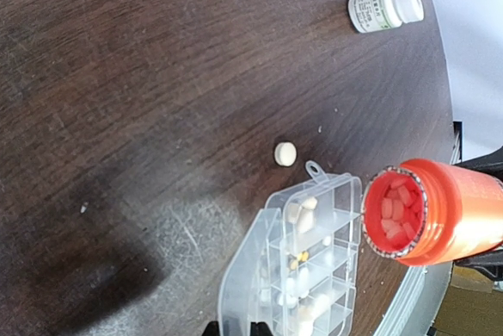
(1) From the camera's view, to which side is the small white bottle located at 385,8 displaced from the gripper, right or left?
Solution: right
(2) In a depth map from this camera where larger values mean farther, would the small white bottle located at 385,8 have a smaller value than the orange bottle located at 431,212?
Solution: no
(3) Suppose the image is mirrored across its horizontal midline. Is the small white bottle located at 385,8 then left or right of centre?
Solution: right
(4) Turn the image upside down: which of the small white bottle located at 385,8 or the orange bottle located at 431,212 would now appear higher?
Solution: the orange bottle
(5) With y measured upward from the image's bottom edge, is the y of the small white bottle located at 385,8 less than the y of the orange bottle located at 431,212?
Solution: no
